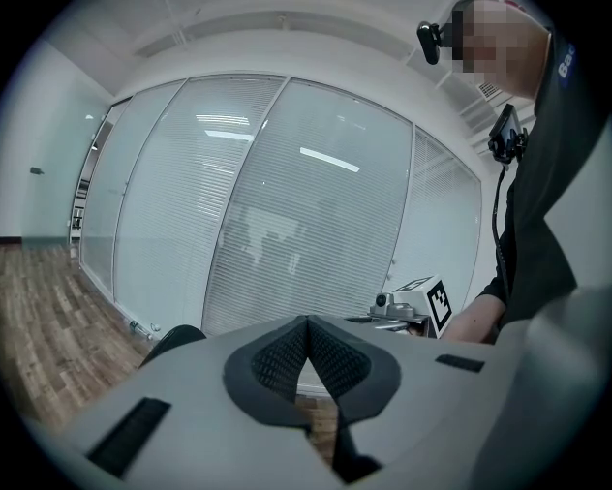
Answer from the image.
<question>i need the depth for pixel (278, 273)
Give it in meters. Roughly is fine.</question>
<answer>0.87 m</answer>
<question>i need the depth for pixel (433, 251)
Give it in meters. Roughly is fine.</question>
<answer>0.97 m</answer>
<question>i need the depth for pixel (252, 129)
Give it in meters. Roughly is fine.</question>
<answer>0.83 m</answer>
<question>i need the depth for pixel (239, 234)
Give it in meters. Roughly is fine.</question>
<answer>0.84 m</answer>
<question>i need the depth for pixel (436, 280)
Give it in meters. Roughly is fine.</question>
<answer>0.14 m</answer>
